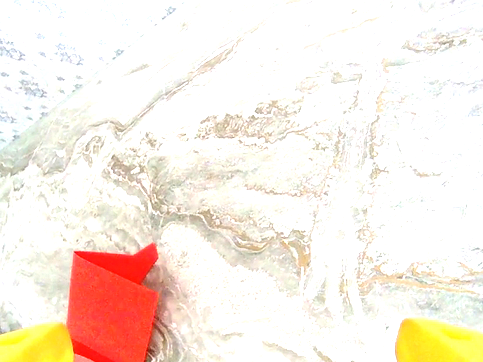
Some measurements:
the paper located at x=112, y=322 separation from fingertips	239 mm.
